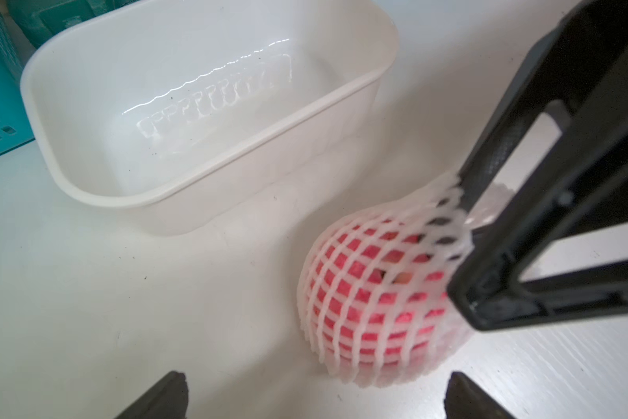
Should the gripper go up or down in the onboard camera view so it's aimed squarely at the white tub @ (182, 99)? Up
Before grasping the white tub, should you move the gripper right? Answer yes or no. No
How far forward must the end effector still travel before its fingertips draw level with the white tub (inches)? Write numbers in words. Eight inches
